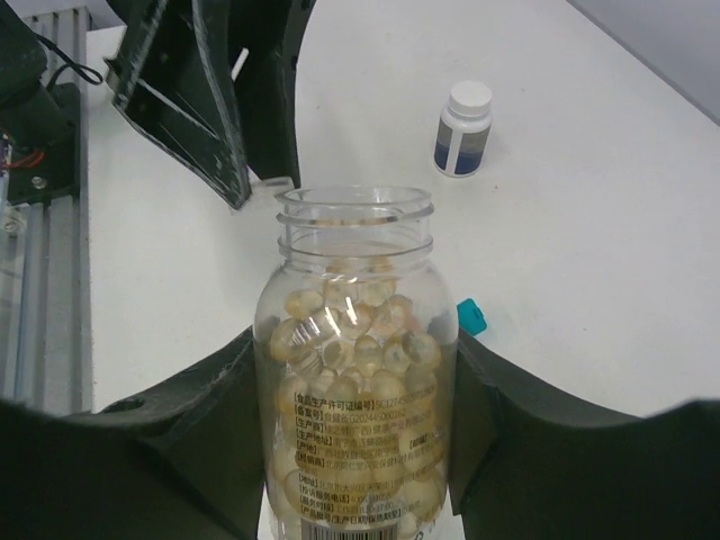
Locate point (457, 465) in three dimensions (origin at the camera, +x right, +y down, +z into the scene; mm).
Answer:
(24, 49, 111)

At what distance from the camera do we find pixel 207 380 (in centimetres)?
9.0

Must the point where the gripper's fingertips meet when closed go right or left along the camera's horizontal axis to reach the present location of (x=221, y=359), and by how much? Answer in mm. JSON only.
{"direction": "left", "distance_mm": 32}

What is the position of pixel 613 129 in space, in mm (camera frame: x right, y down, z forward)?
(295, -167, 507)

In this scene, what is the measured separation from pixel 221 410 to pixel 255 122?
0.724 feet

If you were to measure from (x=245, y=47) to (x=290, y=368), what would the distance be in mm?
234

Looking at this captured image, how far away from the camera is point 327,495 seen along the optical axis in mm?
96

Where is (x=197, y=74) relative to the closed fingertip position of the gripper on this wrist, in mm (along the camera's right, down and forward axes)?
(-80, -116, 66)

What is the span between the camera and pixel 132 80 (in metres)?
0.216

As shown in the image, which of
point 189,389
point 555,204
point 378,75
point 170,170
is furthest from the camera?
point 378,75

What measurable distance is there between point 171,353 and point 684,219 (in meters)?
0.502

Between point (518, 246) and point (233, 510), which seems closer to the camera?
point (233, 510)

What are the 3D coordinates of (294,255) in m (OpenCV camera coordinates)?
(-0.014, -0.003, 0.088)

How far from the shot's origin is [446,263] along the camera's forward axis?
40.9 cm

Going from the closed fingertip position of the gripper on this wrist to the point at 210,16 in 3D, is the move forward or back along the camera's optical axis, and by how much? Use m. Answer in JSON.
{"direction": "forward", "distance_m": 0.049}

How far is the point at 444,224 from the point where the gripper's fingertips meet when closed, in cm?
30.4

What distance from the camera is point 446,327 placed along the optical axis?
101 millimetres

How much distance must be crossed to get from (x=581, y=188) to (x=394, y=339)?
0.445 m

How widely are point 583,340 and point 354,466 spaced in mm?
331

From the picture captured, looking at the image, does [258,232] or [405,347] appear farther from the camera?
[258,232]

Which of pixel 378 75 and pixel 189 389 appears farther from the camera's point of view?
pixel 378 75

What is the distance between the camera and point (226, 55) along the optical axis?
0.212 meters

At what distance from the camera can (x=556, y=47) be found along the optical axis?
60.2 centimetres

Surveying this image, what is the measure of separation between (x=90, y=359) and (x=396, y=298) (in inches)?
14.54

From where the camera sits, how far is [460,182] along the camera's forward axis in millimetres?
465

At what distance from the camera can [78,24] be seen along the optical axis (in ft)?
2.147

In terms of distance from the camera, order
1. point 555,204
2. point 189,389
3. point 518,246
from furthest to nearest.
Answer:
point 555,204, point 518,246, point 189,389
